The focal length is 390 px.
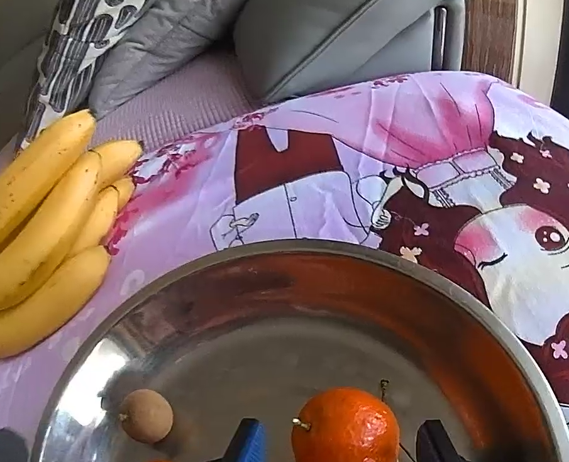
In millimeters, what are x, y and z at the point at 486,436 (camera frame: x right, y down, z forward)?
(81, 79, 123)

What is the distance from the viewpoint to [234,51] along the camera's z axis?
53.6 cm

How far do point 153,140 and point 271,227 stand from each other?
250mm

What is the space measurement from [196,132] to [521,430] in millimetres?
387

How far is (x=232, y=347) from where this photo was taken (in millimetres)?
189

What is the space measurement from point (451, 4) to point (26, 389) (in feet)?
1.79

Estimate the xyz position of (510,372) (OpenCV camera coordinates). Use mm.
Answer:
(85, 50, 120)

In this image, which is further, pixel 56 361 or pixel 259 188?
pixel 259 188

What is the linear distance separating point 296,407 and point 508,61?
0.60 meters

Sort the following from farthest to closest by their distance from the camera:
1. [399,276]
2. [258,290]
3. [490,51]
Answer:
1. [490,51]
2. [258,290]
3. [399,276]

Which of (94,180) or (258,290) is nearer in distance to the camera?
(258,290)

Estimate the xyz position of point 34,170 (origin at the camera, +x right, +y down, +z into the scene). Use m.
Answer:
(-0.172, -0.053, 0.226)

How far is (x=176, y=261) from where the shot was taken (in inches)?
9.86

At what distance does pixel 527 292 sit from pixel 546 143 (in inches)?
6.15

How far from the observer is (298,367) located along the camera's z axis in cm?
17.4

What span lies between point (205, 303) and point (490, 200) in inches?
6.99

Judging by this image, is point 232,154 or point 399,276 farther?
point 232,154

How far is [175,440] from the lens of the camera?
0.531 feet

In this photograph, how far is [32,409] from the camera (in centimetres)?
19.6

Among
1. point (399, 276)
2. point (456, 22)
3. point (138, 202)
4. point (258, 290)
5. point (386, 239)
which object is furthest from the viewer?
point (456, 22)

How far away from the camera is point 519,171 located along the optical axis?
22.8 centimetres

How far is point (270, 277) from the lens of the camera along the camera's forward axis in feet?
0.62

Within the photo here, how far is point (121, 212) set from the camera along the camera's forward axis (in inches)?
12.67
